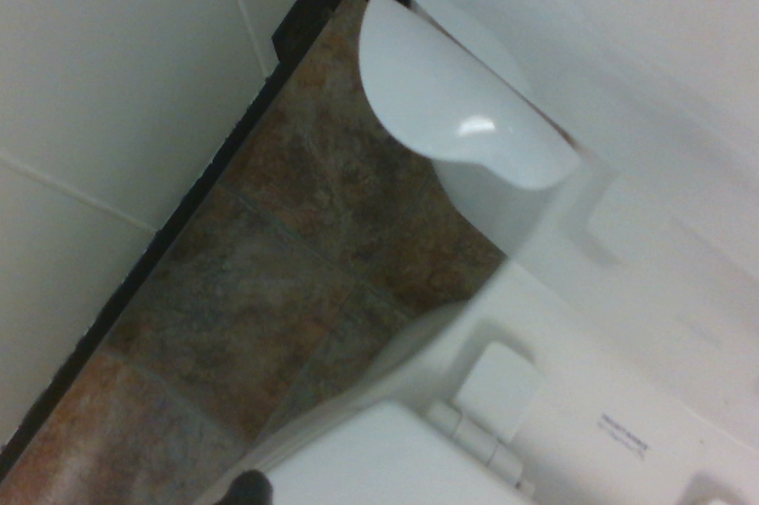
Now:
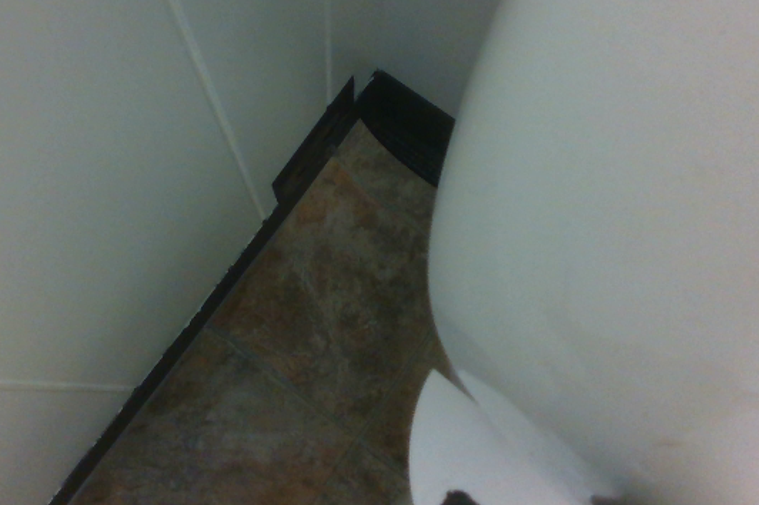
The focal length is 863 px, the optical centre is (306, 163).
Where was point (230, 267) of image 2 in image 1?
[238, 123]
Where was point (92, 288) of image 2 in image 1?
[112, 99]
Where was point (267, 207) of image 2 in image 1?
[269, 63]
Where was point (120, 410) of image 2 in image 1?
[144, 252]
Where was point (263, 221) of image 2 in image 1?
[265, 78]
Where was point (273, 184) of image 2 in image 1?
[273, 37]
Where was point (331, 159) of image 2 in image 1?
[329, 27]
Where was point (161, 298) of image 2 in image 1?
[175, 135]
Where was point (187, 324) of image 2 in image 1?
[201, 175]
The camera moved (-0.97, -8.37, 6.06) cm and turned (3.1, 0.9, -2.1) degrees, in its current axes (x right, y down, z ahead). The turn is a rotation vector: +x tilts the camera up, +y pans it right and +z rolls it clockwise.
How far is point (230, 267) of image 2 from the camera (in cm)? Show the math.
Same point in image 1: (238, 123)
Lens distortion: small
With the camera's turn undone = (238, 123) rotated by (-3.1, -0.9, 2.1) degrees = (225, 167)
Shift in y = 167 - 267 = -100 px
Pixels from centre = 167 - 163 = 4 px
Depth = (focal length * move down - pixels from centre * move ahead) / shift = (863 * (-8.37) - 4 * 6.06) / (-100) = (-7223.31 - 24.24) / (-100) = -7247.55 / (-100) = 72.5 cm
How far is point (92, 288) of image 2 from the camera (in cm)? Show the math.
Same point in image 1: (112, 99)
Lens distortion: small
With the camera's turn undone = (112, 99) rotated by (-3.1, -0.9, 2.1) degrees = (100, 138)
Shift in y = 138 - 288 = -150 px
Pixels from centre = 138 - 163 = -25 px
Depth = (focal length * move down - pixels from centre * move ahead) / shift = (863 * (-8.37) - (-25) * 6.06) / (-150) = (-7223.31 - (-151.5)) / (-150) = -7071.81 / (-150) = 47.1 cm
